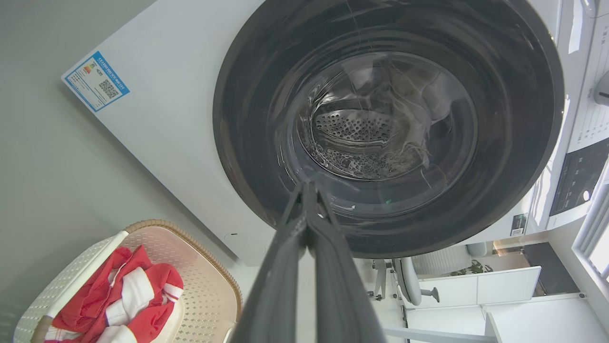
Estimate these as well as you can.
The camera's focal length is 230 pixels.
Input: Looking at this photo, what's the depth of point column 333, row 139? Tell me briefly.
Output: From the lens, point column 333, row 139 is about 0.412 m away.
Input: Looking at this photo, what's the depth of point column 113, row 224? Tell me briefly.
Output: From the lens, point column 113, row 224 is about 0.402 m away.
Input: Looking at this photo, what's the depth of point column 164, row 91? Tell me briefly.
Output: From the lens, point column 164, row 91 is about 0.340 m away.
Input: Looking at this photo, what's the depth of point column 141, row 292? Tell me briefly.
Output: From the lens, point column 141, row 292 is about 0.316 m away.
